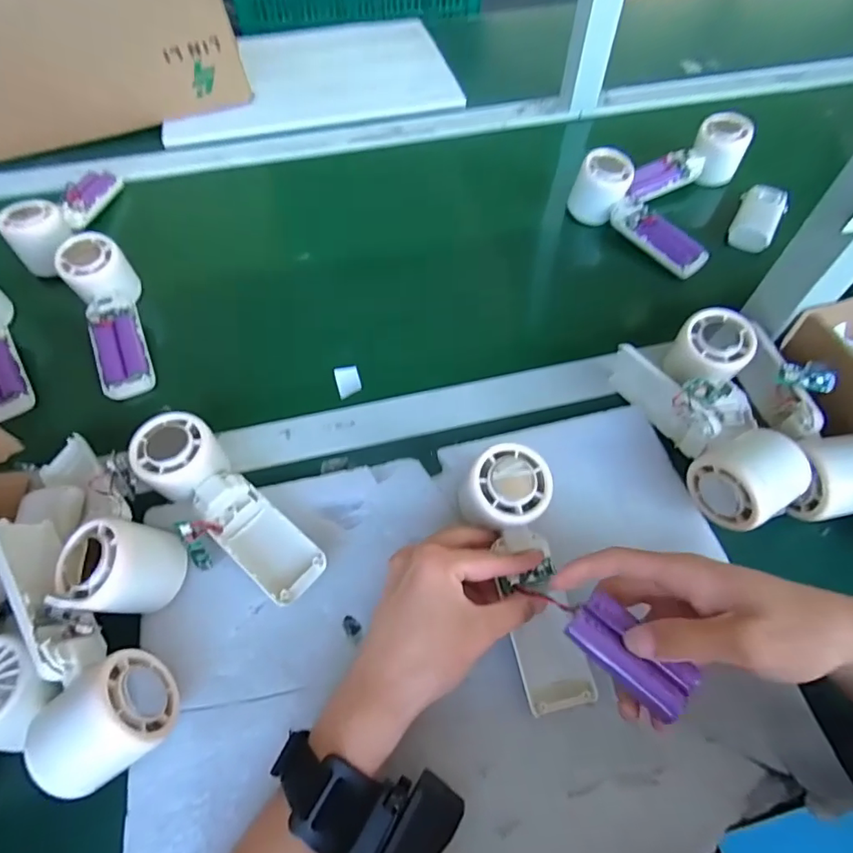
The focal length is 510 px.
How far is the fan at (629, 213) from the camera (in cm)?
54.7
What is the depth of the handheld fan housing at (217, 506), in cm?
36.6
